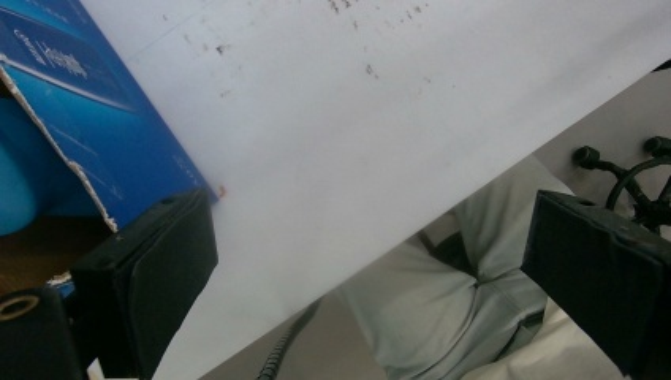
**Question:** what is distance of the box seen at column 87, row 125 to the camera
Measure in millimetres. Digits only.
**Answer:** 204

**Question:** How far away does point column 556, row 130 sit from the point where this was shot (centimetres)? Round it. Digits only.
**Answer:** 35

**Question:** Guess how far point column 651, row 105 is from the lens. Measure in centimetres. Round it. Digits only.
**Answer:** 105

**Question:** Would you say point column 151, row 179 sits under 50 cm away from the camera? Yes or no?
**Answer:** Yes.

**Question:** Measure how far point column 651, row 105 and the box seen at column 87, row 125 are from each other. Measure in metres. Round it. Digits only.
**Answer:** 1.42

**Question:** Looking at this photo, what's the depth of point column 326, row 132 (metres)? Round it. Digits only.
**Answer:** 0.34

